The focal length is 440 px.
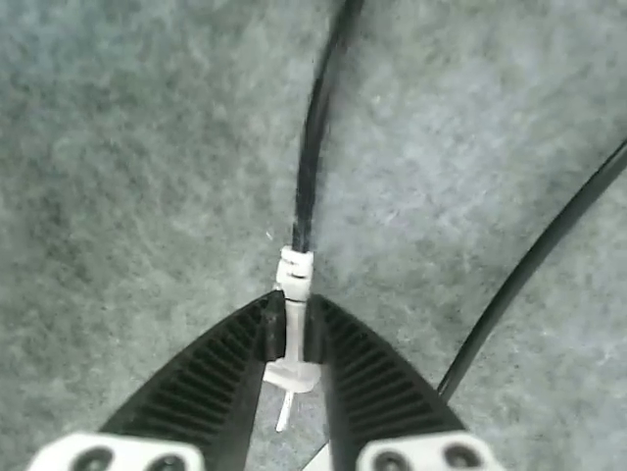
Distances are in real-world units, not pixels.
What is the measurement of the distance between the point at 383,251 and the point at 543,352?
0.06m

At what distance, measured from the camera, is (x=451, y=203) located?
4.79 inches

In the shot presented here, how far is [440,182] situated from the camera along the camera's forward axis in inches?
4.70

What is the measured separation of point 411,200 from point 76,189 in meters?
0.09

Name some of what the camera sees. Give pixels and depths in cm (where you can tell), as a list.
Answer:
- grey carpet [118,148]: 11.5 cm
- cable [312,128]
- white plug [296,267]: 12.5 cm

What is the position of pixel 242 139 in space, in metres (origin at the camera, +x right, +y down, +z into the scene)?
(-0.021, -0.025, 0.115)

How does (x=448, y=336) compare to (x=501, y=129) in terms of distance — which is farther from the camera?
(x=448, y=336)

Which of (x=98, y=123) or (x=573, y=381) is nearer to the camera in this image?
(x=98, y=123)

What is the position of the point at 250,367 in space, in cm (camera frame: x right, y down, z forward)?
(-1.6, 3.0, 9.9)

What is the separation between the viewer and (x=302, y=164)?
117 mm

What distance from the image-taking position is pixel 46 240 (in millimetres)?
124

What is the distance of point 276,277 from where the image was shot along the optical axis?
12.9 centimetres

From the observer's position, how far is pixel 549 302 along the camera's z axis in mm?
134

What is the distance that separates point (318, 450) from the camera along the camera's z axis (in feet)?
0.50

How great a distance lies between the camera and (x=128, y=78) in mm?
109

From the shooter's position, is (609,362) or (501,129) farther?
(609,362)

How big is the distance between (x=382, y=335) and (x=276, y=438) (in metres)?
0.05

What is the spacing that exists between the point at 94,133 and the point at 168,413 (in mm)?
73
